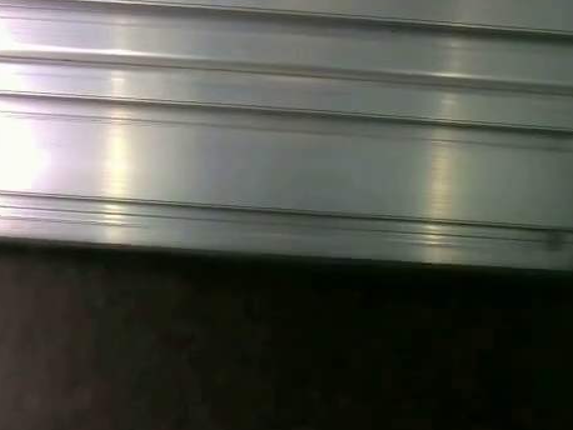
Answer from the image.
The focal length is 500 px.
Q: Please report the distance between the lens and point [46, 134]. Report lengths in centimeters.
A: 18.7cm
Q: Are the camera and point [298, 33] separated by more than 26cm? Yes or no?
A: no
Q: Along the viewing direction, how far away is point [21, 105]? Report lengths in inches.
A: 7.3in
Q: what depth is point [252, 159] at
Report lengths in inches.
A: 7.5in
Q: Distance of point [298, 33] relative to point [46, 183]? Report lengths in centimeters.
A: 11.4cm
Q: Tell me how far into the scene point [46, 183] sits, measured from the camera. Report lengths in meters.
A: 0.185m
